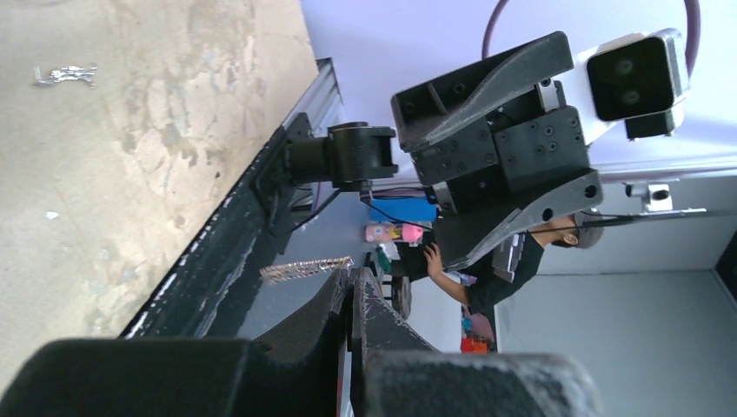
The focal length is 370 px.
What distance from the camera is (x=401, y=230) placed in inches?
34.24

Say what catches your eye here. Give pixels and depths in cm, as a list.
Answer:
- table [130, 155]: 29.1 cm

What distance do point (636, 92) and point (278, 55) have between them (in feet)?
1.515

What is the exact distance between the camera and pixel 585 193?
22.6 cm

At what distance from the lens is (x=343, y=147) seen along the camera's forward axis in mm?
470

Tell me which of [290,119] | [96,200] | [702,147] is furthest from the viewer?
[702,147]

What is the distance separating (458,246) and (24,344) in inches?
10.04

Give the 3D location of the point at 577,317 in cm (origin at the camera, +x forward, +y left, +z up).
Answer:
(283.8, -155.8, -80.8)

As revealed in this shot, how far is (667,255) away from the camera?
9.236 feet

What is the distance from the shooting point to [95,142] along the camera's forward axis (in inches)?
10.35

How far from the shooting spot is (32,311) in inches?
8.68

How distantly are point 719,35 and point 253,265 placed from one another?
781mm

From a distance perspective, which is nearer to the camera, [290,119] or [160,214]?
[160,214]

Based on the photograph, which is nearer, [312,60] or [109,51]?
[109,51]

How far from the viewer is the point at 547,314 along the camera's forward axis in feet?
9.560

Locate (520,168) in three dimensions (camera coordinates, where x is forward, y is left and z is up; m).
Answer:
(0.231, -0.090, 0.027)

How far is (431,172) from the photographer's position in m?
0.233

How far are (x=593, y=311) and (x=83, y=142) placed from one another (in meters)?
3.292
